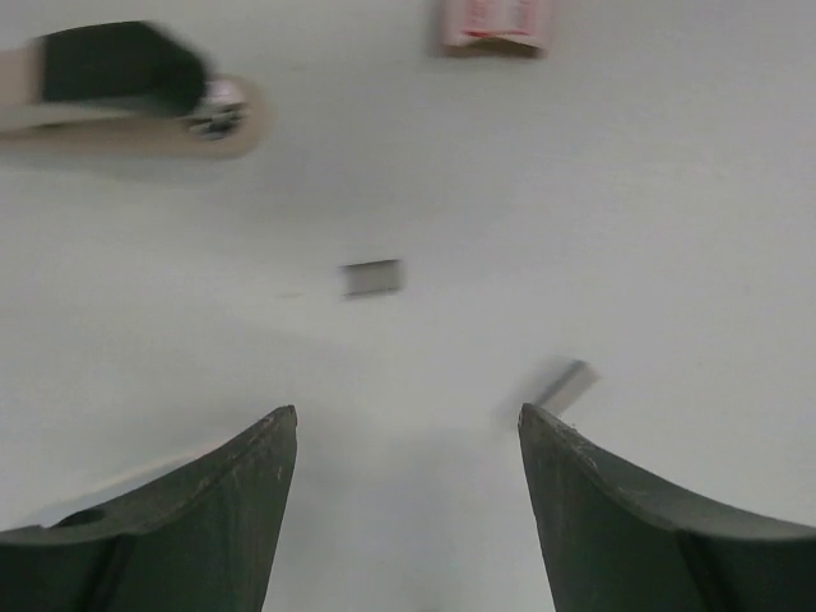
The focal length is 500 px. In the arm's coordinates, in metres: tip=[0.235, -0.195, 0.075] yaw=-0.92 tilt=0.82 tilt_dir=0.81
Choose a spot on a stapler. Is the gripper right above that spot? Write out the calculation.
Stapler: at (106, 88)
Going straight down, the gripper lands at: (434, 339)
Gap right in the picture ≈ -0.126 m
Gap up in the picture ≈ 0.102 m
Picture right, in the arm's axes = (cos(yaw), sin(yaw)) = (cos(-0.92), sin(-0.92)) = (0.606, -0.796)
Picture up, in the arm's axes = (-sin(yaw), cos(yaw)) = (0.796, 0.606)
Move = gap right * picture right + gap up * picture up = -0.126 * (0.606, -0.796) + 0.102 * (0.796, 0.606) = (0.005, 0.162) m
Goal = tip + move = (0.235, -0.195) + (0.005, 0.162) = (0.240, -0.033) m
Distance to move = sqrt(0.005^2 + 0.162^2) = 0.162 m
Lined up (within 0.02 m)? 0.162 >= 0.02, so no
